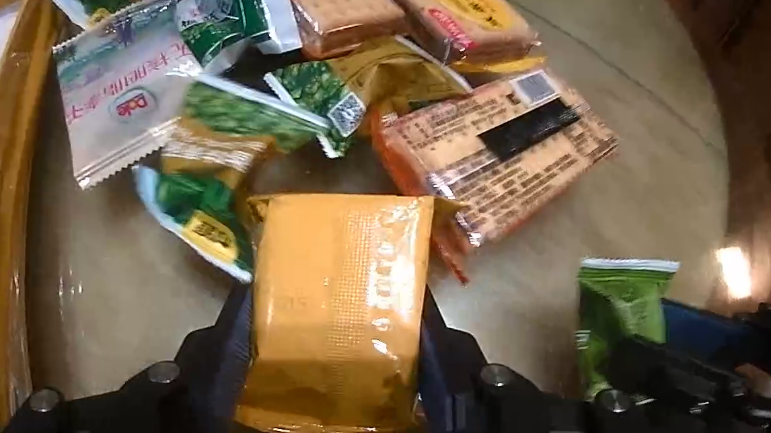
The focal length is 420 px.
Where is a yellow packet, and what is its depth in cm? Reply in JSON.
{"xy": [341, 263], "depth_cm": 10.6}
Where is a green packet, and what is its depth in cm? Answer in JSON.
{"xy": [229, 124], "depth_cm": 13.9}
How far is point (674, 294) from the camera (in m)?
0.173
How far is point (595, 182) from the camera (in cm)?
20.7
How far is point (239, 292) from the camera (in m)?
0.111
